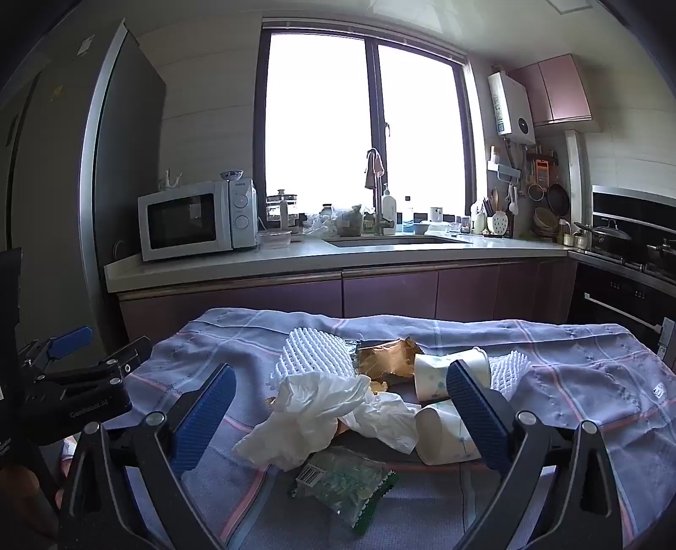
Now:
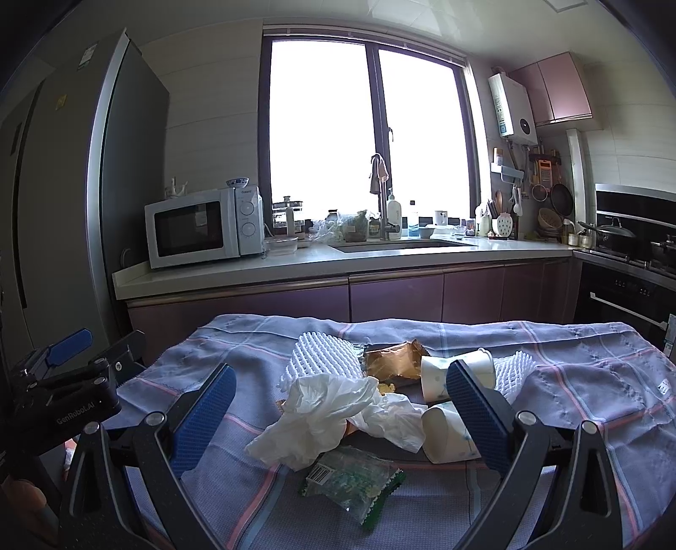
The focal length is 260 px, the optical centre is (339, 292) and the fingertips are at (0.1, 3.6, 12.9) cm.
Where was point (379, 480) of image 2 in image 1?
[371, 483]
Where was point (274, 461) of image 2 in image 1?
[263, 461]
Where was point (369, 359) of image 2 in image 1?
[361, 356]
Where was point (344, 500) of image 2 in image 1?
[335, 502]
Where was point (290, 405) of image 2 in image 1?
[280, 404]
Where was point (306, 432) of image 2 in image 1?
[296, 431]
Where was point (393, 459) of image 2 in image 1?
[385, 460]
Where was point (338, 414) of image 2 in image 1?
[329, 413]
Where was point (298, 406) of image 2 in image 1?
[287, 405]
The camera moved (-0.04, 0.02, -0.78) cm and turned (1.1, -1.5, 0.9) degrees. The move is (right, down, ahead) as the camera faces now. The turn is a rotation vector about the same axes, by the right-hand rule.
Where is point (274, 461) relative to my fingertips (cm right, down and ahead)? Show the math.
In image 1: (263, 461)
Lens distortion: too large to triangulate
Estimated depth ≈ 16.9 cm
Right of the camera ≈ -5.2 cm
Down from the camera ≈ 13.4 cm
Offset = (right, down, depth) − fingertips = (-5.2, 13.4, 16.9) − (0.1, 3.6, 12.9) = (-5.3, 9.8, 4.0) cm
Is that point where the fingertips would close? no
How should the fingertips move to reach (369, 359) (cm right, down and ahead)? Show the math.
In image 1: (361, 356)
Lens distortion: small
Without the rotation = (361, 356) rotated by (-1.1, 1.5, -0.9) degrees = (369, 361)
Disparity in y = 361 − 359 = 2 px, too small to triangulate
Estimated depth ≈ 33.7 cm
Right of the camera ≈ 3.9 cm
Down from the camera ≈ 9.0 cm
Offset = (right, down, depth) − fingertips = (3.9, 9.0, 33.7) − (0.1, 3.6, 12.9) = (3.8, 5.4, 20.8) cm
Is that point where the fingertips would close? no
